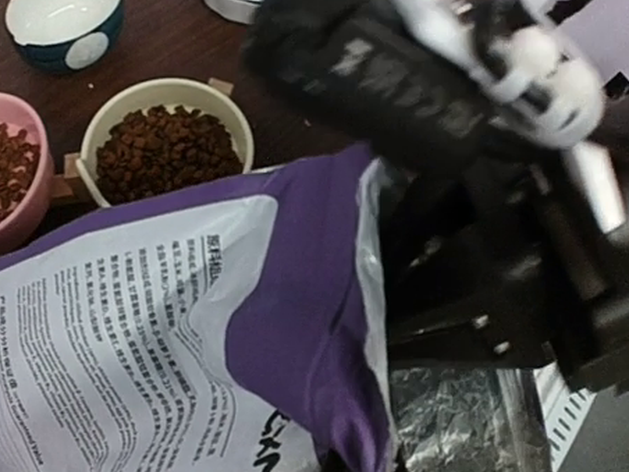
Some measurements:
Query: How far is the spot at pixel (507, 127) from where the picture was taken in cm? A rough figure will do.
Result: About 9 centimeters.
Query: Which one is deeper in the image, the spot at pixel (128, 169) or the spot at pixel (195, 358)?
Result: The spot at pixel (128, 169).
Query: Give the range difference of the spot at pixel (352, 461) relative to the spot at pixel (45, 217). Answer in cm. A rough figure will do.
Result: About -25 centimeters.
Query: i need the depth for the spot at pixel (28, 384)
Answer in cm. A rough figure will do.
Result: About 18 centimeters.
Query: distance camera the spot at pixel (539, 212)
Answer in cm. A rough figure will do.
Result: About 11 centimeters.
